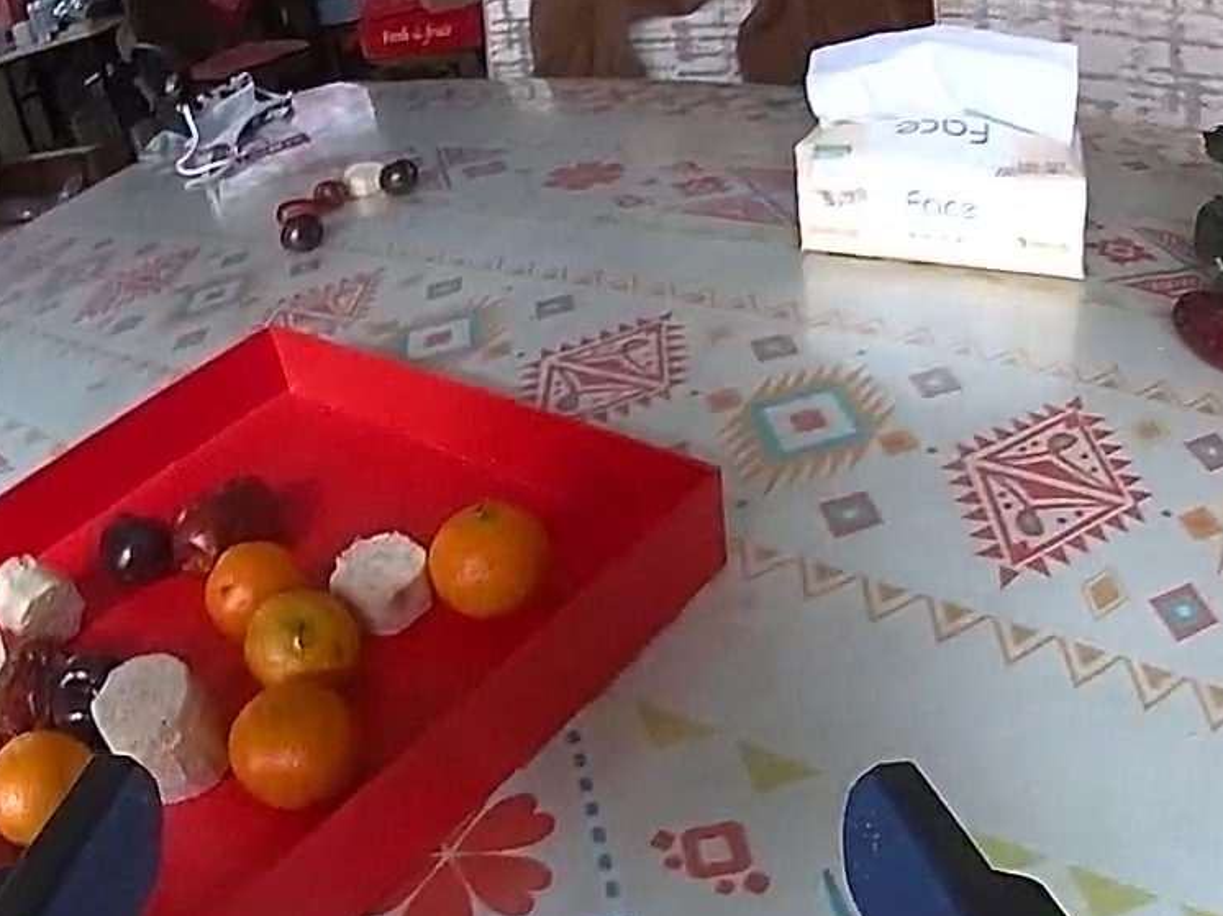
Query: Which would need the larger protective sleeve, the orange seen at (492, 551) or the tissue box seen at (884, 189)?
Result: The tissue box
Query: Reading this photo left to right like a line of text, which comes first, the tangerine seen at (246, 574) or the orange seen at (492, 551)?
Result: The tangerine
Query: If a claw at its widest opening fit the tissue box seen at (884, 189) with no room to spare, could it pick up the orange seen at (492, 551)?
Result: Yes
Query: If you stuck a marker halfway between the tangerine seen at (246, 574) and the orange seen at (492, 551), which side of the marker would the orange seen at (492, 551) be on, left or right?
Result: Right
